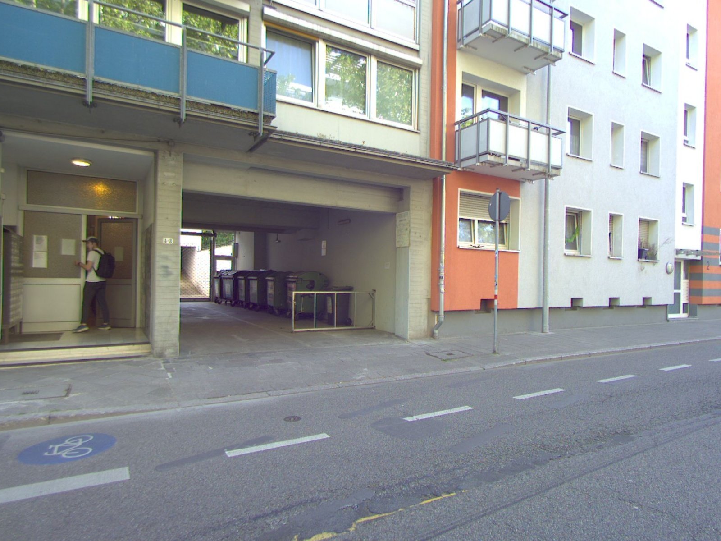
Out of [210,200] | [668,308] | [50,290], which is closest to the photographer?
[50,290]

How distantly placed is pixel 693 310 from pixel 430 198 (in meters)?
13.3

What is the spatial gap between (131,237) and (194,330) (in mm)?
2318

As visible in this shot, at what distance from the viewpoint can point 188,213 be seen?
12555 mm

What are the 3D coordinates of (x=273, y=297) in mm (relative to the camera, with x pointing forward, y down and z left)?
(14520, 849, 2842)

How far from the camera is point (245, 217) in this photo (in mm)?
13369

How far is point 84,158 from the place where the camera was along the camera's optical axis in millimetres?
7920

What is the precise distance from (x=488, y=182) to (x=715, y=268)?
12671 mm

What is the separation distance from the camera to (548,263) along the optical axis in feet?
40.5

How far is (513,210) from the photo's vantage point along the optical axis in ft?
38.4

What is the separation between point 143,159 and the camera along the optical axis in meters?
8.08

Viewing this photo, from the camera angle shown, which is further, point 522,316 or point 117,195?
point 522,316

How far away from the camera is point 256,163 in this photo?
859cm

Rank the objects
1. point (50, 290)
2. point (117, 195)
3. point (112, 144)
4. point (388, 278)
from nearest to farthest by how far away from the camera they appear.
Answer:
point (112, 144) < point (50, 290) < point (117, 195) < point (388, 278)

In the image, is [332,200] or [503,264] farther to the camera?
[503,264]

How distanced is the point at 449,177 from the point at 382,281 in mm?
2926

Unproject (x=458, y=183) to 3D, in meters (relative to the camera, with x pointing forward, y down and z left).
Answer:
(10.57, -1.98, -2.33)

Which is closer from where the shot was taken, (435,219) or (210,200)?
(435,219)

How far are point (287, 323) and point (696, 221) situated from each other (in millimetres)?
15848

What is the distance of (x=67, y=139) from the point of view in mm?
7006

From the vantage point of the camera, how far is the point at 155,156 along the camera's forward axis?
293 inches

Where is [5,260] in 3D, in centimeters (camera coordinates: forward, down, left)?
(717, -16, 574)

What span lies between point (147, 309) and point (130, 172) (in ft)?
10.7
